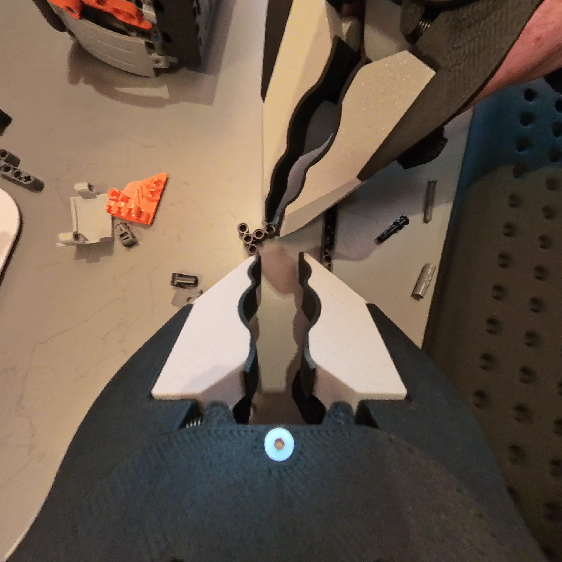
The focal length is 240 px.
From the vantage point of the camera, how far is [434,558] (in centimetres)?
3.6

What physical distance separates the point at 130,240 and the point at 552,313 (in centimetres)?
26.7

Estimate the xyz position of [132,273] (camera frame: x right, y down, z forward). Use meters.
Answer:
(-0.097, -0.005, 0.154)

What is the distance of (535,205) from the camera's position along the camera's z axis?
6.17 inches

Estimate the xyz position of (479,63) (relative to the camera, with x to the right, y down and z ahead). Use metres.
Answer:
(0.061, -0.067, 0.072)

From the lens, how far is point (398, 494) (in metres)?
0.043

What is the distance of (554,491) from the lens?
0.126 m

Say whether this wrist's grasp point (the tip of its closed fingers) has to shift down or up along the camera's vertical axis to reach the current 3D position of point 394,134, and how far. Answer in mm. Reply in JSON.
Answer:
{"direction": "up", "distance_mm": 41}

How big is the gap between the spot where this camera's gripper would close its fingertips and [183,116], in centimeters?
13.2

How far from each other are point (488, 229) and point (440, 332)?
2.96 inches

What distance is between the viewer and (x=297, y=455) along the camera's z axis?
0.048 m

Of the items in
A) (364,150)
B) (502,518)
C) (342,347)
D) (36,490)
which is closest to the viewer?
(502,518)

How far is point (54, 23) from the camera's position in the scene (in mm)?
159

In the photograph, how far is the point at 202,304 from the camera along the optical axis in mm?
93

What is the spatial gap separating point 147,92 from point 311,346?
0.221 meters

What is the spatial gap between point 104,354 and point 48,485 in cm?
7.3

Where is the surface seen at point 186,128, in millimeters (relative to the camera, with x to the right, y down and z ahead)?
(-70, -113, 174)

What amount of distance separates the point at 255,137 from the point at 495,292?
0.192 m

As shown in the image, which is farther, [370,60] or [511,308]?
[511,308]

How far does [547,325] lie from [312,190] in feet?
0.539

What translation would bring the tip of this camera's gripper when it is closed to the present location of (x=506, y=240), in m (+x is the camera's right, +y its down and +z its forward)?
(0.145, -0.011, 0.000)

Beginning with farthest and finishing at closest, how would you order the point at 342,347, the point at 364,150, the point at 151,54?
the point at 151,54, the point at 364,150, the point at 342,347

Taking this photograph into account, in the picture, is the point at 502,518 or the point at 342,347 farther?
the point at 342,347

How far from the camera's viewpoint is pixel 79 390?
14.1 cm

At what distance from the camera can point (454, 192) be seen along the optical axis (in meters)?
0.178

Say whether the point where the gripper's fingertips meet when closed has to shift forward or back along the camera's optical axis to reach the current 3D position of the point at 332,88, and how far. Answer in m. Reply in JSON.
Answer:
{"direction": "back", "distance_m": 0.043}

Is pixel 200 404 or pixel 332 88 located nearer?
pixel 200 404
